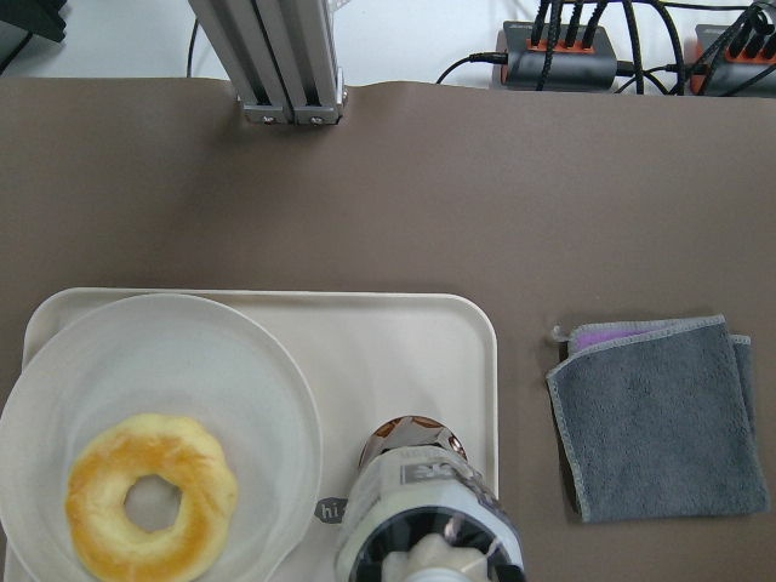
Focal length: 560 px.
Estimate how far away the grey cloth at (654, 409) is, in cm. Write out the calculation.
True size ≈ 12.5 cm
Endpoints: (643, 323), (668, 516)
Size in the image = √((668 - 643)² + (516 - 323)²) = 195 px
Depth = focal length · true size / size in the image = 560 · 12.5 / 195 = 35.9 cm
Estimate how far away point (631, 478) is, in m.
0.361
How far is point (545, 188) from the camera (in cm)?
39.6
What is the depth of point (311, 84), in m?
0.352
